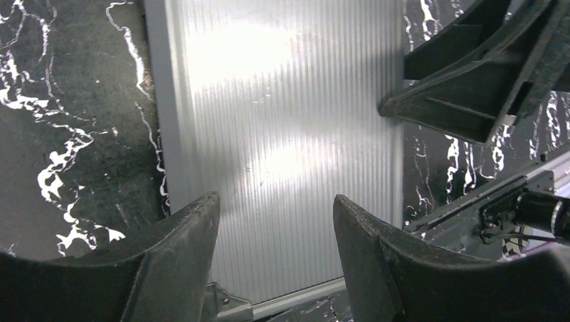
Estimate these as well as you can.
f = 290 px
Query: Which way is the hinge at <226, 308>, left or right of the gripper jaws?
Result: left
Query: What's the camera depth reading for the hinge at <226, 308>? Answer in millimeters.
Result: approximately 213 mm
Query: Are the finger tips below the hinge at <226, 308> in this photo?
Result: no
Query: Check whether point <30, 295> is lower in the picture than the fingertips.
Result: yes
